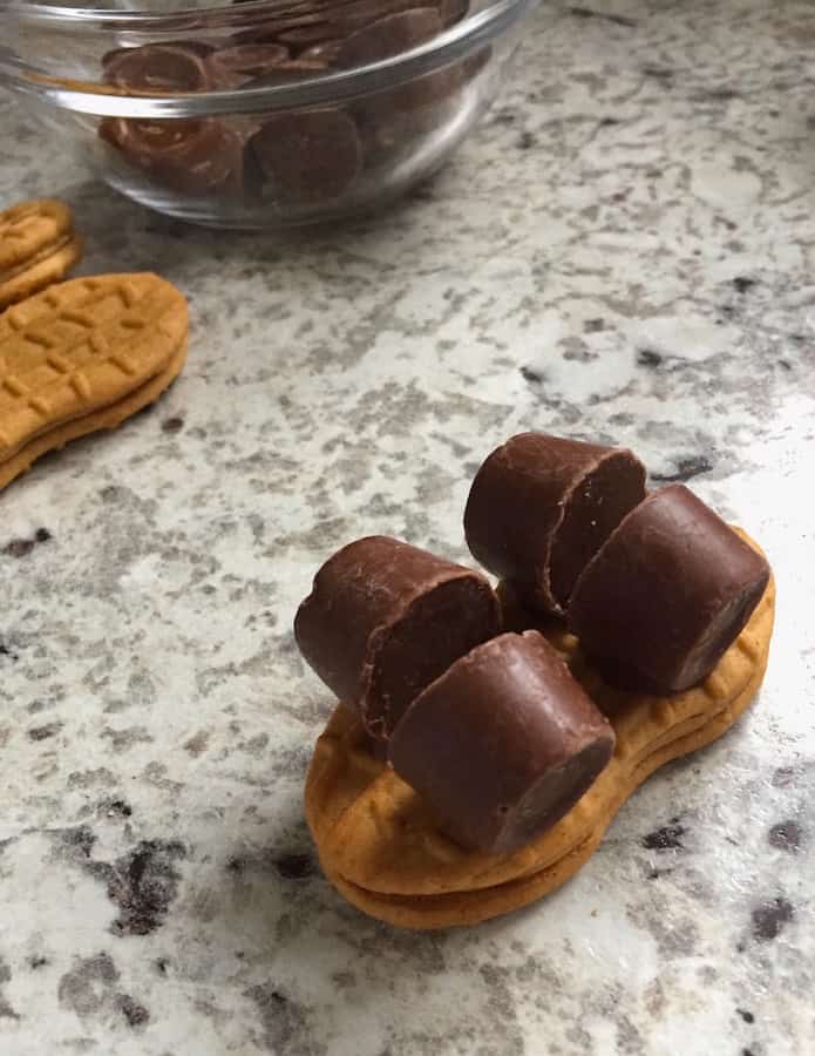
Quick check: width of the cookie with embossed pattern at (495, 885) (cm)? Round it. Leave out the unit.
3
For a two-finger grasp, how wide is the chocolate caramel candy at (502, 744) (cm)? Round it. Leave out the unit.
2
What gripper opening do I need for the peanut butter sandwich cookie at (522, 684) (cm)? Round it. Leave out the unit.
4
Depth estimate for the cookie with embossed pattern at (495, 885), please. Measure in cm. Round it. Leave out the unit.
20
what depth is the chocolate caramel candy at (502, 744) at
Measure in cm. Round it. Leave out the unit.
19
